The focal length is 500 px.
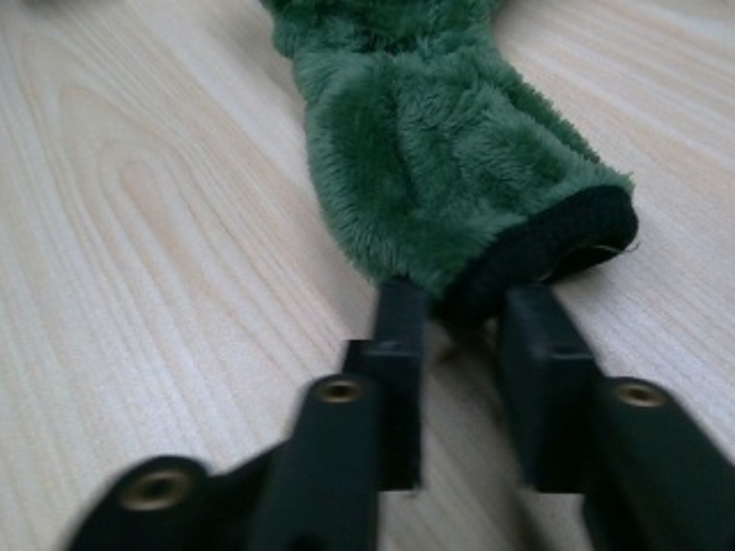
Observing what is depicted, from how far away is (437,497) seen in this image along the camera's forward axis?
0.101m

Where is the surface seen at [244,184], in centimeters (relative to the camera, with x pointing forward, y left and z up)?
(15.0, 3.6, 2.7)

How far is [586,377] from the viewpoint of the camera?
6.9 centimetres

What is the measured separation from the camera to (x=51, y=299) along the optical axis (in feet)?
0.480

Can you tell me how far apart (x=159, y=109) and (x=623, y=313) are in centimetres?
15.6

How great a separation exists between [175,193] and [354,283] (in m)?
0.066

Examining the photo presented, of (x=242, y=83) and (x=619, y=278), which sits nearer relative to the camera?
(x=619, y=278)

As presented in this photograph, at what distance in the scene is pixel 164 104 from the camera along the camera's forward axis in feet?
0.569

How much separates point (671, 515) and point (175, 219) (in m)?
0.140

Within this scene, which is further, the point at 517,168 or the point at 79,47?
the point at 79,47

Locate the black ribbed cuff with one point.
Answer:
(550, 260)

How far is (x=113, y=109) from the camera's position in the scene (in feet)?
0.582

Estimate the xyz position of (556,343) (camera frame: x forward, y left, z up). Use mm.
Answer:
(72, -28, -10)

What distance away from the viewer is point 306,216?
0.459ft

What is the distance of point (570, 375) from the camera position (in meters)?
0.069

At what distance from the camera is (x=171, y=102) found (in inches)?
6.81

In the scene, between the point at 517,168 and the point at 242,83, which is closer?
the point at 517,168

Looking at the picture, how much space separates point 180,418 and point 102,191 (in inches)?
3.19
